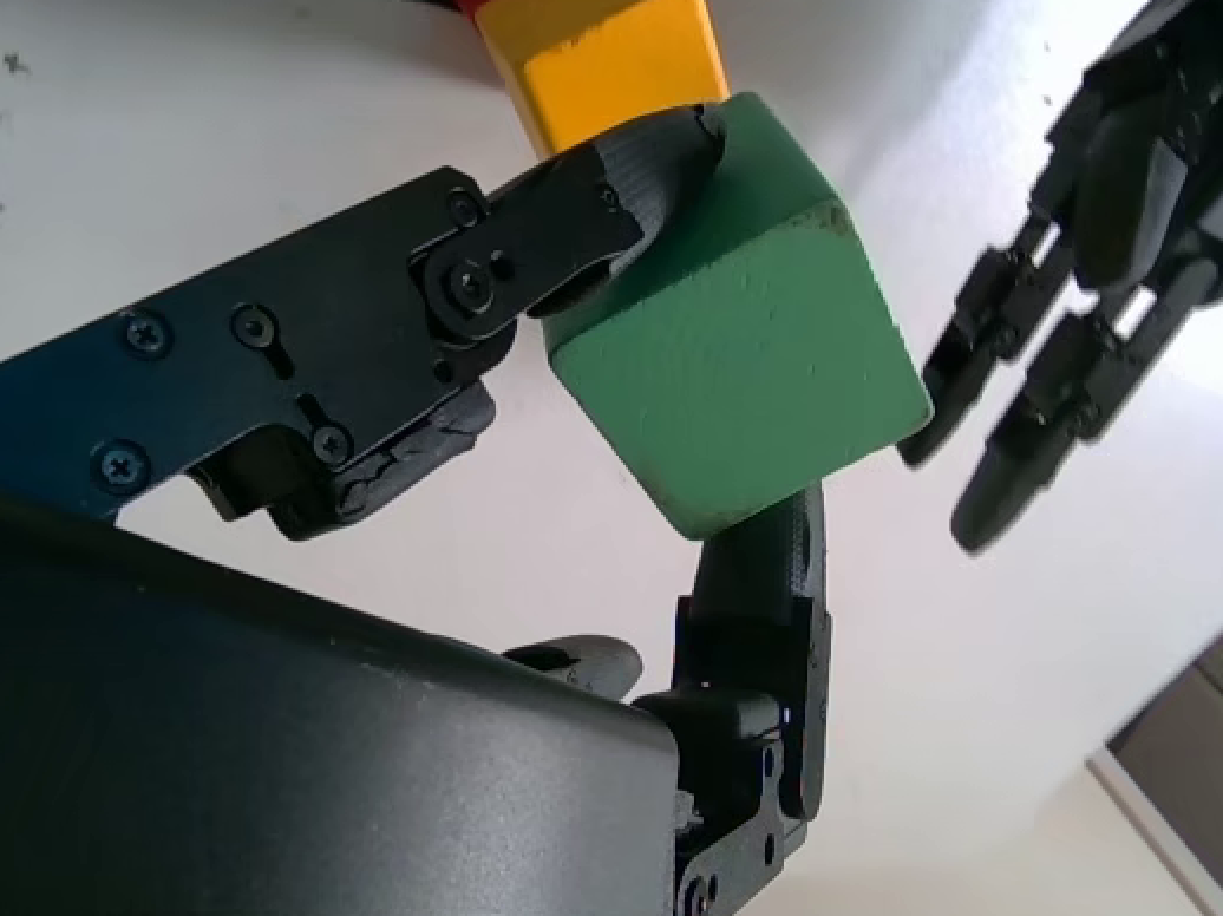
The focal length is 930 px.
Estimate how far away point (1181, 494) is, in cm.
52.6
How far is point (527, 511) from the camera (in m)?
0.42
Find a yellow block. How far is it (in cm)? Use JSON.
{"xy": [605, 43], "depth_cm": 20.2}
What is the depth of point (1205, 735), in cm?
149.2
